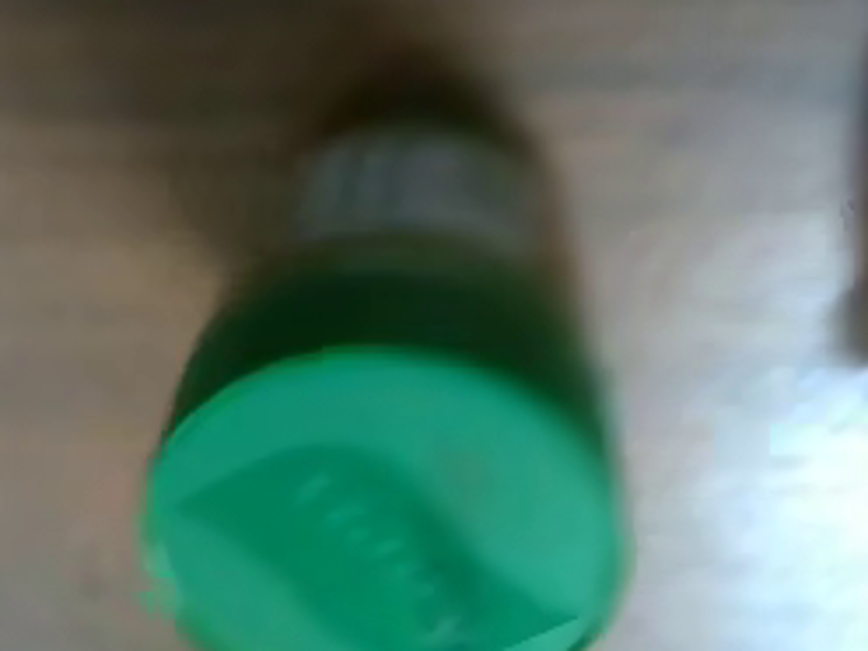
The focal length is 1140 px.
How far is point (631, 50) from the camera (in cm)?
19.9
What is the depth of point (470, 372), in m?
0.14
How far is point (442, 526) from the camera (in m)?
0.15
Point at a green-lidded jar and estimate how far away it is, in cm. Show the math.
Position in the image: (383, 502)
Edges: (158, 455), (594, 368)
Size in the image = √((594 − 158)² + (455 − 368)²) = 445 px
Physical size ≈ 5.9 cm
Distance from the camera = focal length × physical size ÷ size in the image = 1140 × 5.9 ÷ 445 = 15.1 cm
